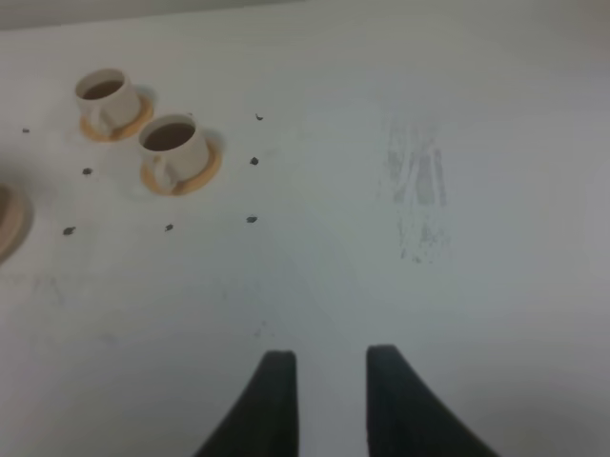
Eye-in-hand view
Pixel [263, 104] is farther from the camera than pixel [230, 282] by 14.1 centimeters.
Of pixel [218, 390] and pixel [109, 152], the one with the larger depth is pixel [109, 152].
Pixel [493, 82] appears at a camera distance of 56.8 centimeters.
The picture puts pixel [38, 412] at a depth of 9.3 centimeters.
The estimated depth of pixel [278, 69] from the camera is 62.6 centimeters.
